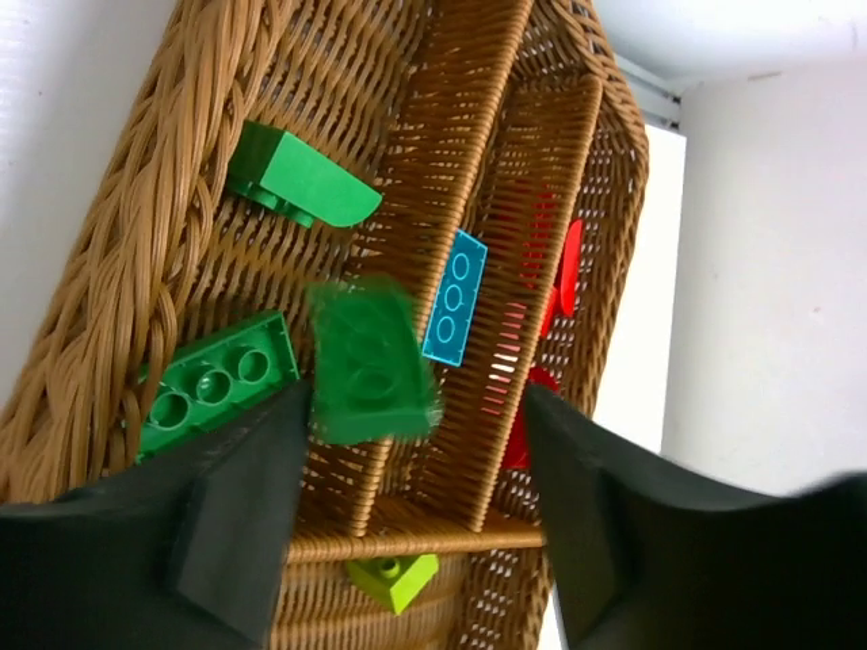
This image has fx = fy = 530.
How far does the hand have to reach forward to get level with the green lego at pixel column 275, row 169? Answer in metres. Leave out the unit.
0.060
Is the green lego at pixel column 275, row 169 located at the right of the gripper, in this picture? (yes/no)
No.
